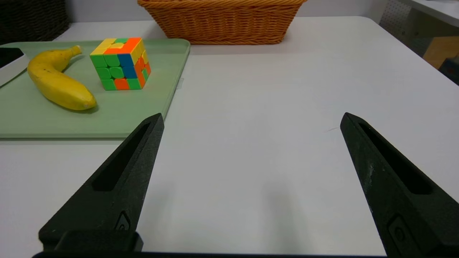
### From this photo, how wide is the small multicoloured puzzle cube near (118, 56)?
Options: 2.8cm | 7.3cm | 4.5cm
7.3cm

